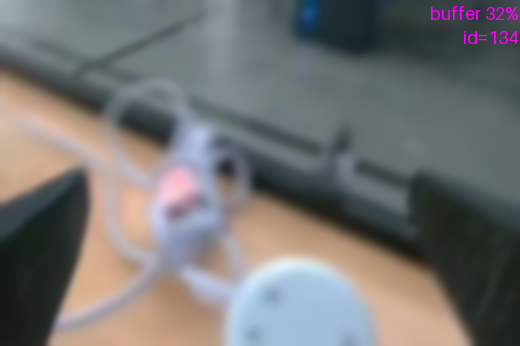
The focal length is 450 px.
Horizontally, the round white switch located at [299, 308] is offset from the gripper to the right.
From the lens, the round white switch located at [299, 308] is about 20.9 centimeters away.
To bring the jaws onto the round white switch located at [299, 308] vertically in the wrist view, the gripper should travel 9.7 centimeters down.
